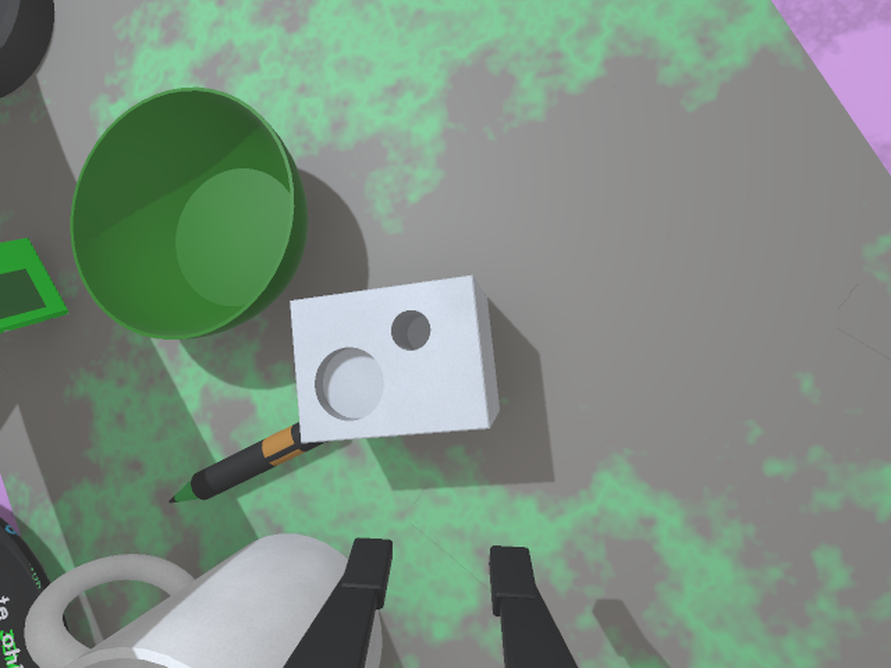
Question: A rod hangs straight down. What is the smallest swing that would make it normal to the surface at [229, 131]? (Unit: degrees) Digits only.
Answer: 63

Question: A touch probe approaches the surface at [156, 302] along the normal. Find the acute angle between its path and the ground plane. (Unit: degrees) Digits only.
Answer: 27

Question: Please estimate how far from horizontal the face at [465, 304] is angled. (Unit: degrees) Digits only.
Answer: 0

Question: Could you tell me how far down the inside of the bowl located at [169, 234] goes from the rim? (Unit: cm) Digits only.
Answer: 3.8

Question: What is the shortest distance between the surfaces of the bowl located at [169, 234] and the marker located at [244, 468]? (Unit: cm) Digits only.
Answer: 5.0

